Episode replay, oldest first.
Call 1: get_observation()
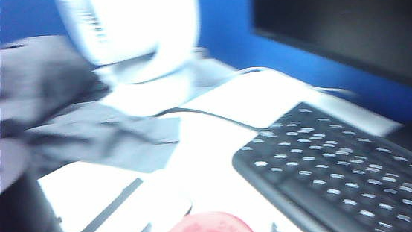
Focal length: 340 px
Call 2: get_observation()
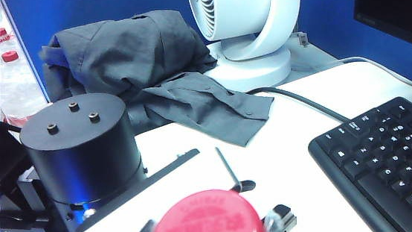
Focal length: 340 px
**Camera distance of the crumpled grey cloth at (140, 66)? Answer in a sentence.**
That's 19.9 in.

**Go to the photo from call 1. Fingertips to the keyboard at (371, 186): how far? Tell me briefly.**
12.1 in, roughly.

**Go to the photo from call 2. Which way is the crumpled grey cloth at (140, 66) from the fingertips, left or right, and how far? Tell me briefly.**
Best guess: 5.9 in left.

